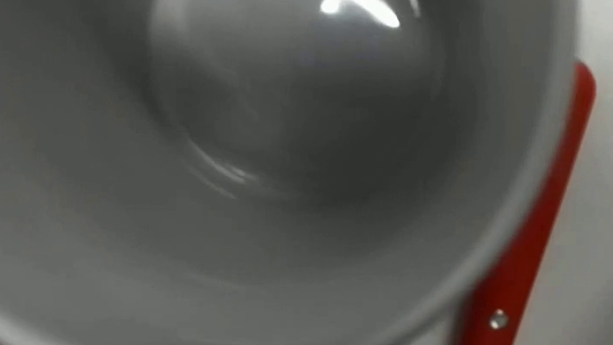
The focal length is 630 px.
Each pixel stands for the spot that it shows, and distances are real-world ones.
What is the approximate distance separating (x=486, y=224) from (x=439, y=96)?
0.296 ft

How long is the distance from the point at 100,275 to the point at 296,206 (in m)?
0.075

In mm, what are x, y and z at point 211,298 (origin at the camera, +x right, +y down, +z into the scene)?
(-14, 19, 97)

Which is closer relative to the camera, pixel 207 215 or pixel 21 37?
pixel 21 37

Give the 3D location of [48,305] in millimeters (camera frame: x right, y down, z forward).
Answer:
(-31, 16, 81)

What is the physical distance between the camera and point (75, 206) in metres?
0.106

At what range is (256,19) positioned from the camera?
0.164 metres

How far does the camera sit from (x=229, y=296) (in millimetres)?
99

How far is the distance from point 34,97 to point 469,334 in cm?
11.3

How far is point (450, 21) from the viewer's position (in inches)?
5.65

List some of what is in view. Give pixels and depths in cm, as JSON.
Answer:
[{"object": "red handle", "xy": [512, 289], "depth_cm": 15.7}]

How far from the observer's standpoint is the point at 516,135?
0.236 feet

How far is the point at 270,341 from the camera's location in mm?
82

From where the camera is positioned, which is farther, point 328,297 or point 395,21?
point 395,21

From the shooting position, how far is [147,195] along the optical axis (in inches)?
5.07

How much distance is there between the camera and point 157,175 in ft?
0.467

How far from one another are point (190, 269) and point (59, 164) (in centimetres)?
2.9

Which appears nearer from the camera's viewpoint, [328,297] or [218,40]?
[328,297]
